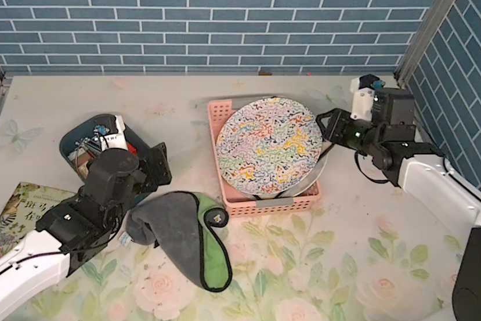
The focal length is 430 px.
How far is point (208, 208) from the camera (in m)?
0.91
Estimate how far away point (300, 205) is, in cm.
93.4
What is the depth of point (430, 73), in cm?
115.4
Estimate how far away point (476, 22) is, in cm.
95.6
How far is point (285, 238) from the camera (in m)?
0.93
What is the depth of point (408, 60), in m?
1.22
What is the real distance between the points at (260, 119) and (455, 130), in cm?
47.9
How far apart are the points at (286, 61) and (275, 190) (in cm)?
46.0
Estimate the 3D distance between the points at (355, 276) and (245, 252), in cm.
22.7
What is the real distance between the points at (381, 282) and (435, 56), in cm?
61.8
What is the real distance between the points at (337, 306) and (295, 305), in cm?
8.3
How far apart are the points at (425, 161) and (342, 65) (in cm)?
68.4
